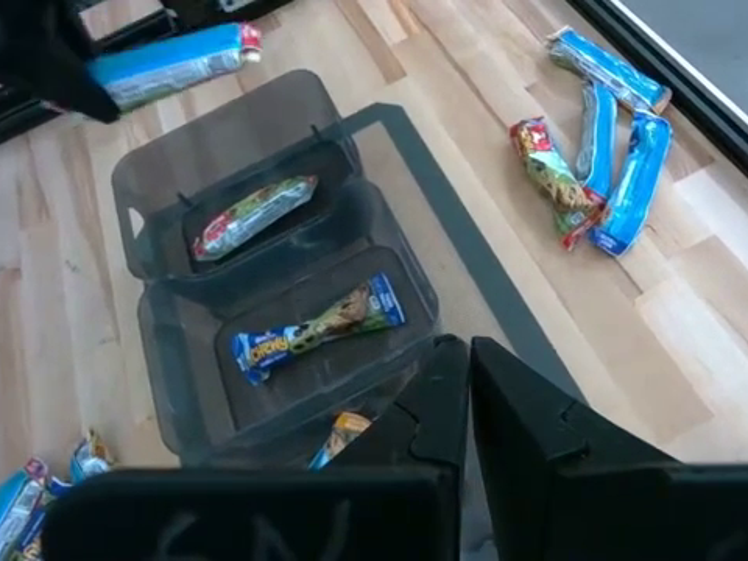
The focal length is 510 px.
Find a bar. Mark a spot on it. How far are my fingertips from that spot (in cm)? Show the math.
Where the fingertips would meet: pixel (478, 363), depth ≈ 10.9 cm
Bar: pixel (169, 67), depth ≈ 29.1 cm
Ahead = object depth − fingertip depth = 29.1 − 10.9 = 18.2 cm
Right of the fingertips ≈ -16.1 cm
Down from the fingertips ≈ -13.9 cm
Total distance = √(ahead² + right² + down²) = √(18.2² + (-16.1)² + (-13.9)²) = 28.0 cm
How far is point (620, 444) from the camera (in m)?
0.06
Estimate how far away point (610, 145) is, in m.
0.42
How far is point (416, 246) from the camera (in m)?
0.43
